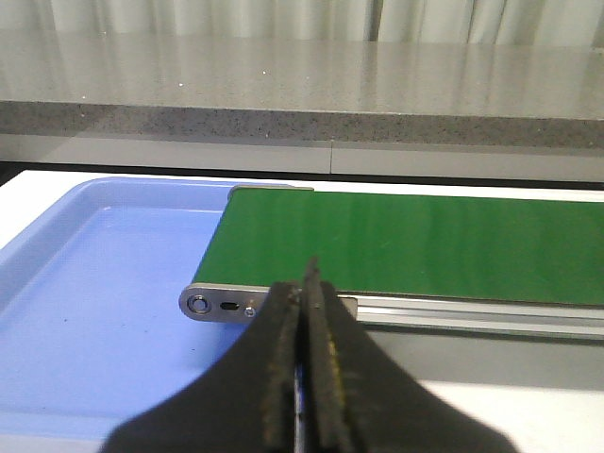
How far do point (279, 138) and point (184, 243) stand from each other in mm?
201

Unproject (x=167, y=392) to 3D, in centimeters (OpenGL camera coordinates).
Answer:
(-8.9, -12.3, -30.8)

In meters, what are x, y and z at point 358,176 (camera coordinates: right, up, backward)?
(0.075, 0.040, -0.627)

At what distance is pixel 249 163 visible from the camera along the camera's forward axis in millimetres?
622

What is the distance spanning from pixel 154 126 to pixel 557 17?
3.271 ft

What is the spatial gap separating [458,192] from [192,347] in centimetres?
39.7

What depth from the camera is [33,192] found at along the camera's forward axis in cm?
56.3

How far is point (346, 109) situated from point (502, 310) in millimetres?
355

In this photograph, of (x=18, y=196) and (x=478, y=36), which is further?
(x=478, y=36)

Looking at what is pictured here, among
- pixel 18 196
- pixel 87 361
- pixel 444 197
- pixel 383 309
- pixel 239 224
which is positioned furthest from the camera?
pixel 18 196

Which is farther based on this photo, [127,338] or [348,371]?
[127,338]

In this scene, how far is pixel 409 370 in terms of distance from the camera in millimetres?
334

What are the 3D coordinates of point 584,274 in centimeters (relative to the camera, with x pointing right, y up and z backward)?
(19.5, -4.8, -32.3)

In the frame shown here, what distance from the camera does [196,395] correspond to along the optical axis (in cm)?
6.7

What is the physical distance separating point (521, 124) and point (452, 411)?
1.905 feet

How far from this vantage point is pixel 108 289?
15.80 inches

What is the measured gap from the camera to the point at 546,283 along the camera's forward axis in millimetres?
312

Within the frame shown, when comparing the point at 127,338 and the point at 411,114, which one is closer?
the point at 127,338

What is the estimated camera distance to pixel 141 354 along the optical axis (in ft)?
1.100

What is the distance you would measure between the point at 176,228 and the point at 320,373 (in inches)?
17.29

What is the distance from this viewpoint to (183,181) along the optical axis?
1.748 feet

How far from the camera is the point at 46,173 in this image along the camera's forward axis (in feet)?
2.025

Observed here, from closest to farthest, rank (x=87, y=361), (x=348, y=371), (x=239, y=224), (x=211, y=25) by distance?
(x=348, y=371) → (x=87, y=361) → (x=239, y=224) → (x=211, y=25)
